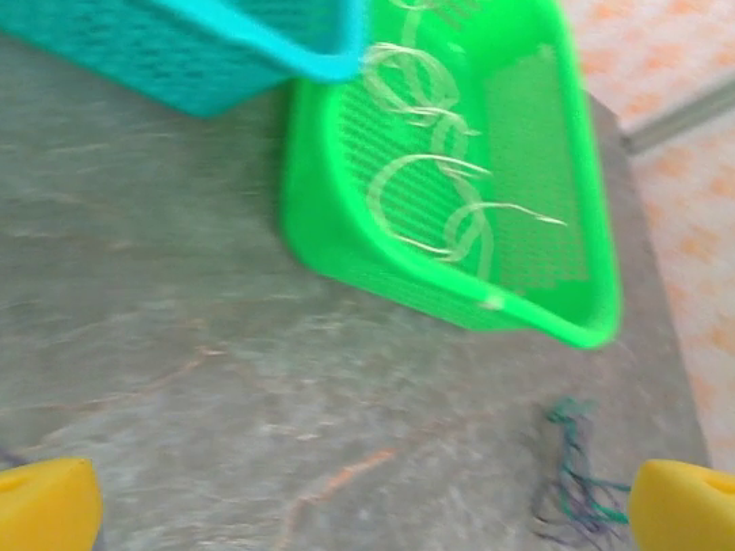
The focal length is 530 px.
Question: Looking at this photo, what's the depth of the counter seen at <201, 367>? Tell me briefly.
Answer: Depth: 26.8 centimetres.

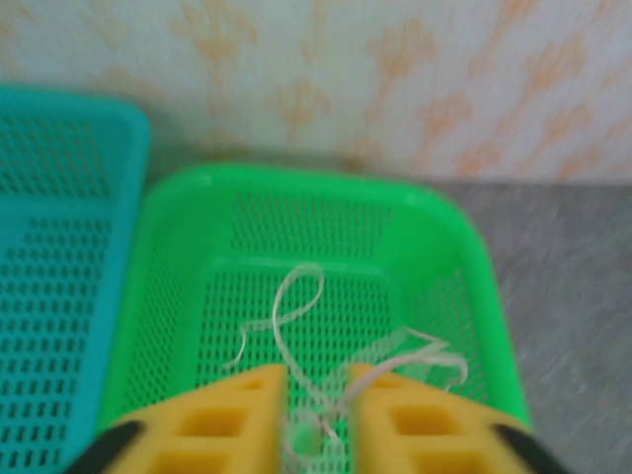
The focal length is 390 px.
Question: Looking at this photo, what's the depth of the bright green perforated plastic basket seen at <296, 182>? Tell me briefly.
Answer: Depth: 30.3 centimetres.

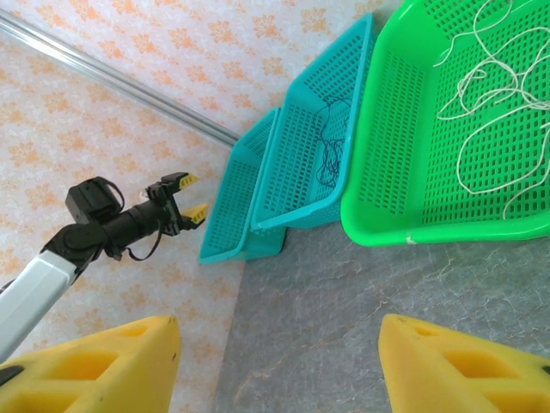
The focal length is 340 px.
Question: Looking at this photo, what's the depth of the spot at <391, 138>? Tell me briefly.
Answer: Depth: 46.1 centimetres.

